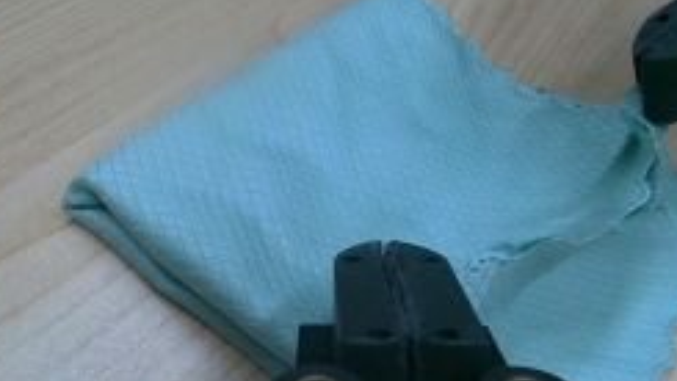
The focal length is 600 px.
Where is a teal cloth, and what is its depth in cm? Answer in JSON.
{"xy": [371, 139], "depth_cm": 16.5}
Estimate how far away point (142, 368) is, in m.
0.125
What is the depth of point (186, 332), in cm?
12.9
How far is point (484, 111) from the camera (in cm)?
17.8
